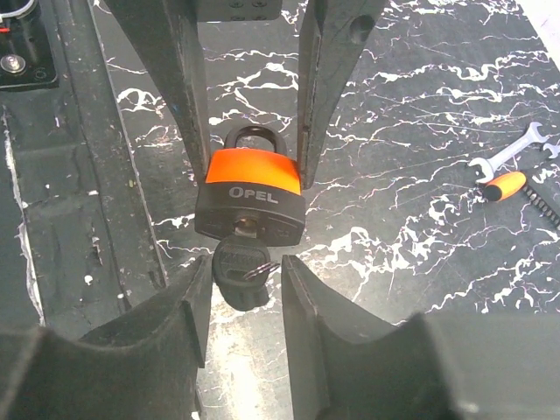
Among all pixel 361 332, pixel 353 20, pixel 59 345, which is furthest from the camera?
pixel 353 20

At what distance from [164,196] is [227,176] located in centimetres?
20.7

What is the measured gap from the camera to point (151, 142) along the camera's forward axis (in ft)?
1.19

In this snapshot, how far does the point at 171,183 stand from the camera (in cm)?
35.5

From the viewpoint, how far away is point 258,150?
0.573 feet

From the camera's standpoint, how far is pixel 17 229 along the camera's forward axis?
11.57 inches

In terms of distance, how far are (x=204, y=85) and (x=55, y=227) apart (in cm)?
22.3

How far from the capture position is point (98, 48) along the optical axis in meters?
0.38

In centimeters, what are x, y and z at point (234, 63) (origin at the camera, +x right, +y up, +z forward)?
(-5.2, 16.6, 42.8)

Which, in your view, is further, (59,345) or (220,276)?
(220,276)

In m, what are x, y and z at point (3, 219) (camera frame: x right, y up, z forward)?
(-0.226, -0.007, 0.292)

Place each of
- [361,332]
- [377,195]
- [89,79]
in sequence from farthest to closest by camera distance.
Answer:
[377,195], [89,79], [361,332]

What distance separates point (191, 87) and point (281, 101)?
30.6 centimetres

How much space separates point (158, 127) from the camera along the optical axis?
1.212 ft

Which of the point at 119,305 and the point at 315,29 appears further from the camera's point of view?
the point at 119,305

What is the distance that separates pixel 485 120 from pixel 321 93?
0.50m

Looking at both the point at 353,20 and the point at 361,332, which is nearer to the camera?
the point at 361,332

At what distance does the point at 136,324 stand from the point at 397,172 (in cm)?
42.0

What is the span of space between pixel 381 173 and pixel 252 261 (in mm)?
337

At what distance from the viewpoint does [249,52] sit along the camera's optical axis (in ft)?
1.45

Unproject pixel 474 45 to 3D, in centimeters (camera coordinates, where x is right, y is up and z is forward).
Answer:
(29.7, 25.1, 60.1)

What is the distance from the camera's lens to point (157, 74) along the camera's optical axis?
132 mm

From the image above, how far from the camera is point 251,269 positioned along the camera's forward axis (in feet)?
0.47
